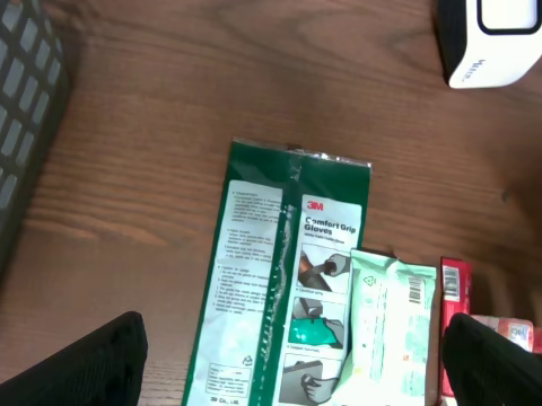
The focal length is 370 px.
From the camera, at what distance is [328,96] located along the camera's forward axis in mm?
385

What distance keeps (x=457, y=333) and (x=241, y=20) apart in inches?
15.59

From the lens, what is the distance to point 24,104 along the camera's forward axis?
279 millimetres

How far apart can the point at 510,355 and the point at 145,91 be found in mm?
376

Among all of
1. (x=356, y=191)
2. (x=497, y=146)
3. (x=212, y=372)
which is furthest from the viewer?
(x=497, y=146)

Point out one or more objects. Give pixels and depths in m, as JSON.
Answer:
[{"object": "scanner", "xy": [492, 41], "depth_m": 0.343}]

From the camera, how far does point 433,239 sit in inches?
14.00

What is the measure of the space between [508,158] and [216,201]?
31.5cm

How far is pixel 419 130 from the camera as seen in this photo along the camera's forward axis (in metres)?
0.38

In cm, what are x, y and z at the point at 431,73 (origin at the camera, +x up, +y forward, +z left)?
(14.5, 40.1, -18.1)

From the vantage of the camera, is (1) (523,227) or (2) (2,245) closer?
(2) (2,245)

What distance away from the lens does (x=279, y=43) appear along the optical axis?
395 millimetres

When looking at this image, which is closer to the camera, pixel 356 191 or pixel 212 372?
pixel 212 372

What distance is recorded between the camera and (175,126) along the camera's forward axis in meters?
0.36

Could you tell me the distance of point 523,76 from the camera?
41.0cm

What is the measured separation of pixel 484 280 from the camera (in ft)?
1.15

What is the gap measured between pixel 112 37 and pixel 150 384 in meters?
0.33

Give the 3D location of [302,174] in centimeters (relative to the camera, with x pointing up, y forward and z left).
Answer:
(2.8, 35.4, -3.0)
